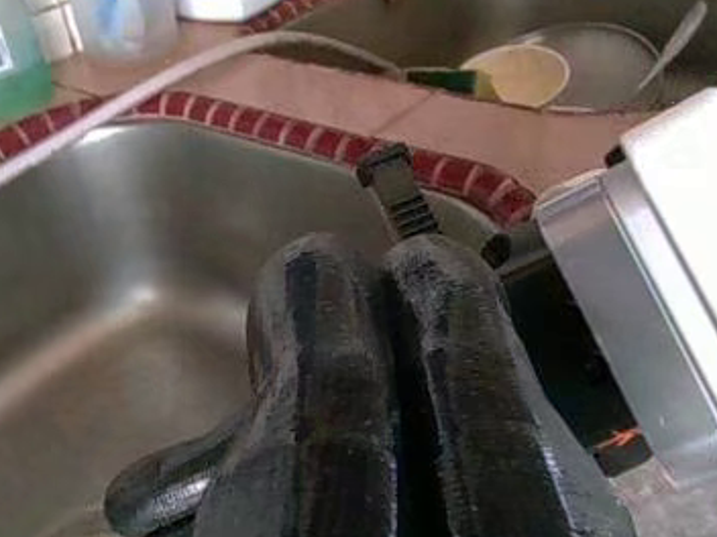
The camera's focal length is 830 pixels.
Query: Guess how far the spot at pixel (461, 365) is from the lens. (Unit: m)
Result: 0.072 m
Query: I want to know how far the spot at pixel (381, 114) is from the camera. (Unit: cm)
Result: 47.1 cm
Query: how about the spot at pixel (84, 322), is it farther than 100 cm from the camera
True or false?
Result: false
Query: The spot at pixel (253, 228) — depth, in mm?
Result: 518 mm
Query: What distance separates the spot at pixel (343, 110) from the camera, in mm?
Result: 480 mm
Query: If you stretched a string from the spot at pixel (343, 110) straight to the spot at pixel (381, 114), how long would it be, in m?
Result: 0.025 m
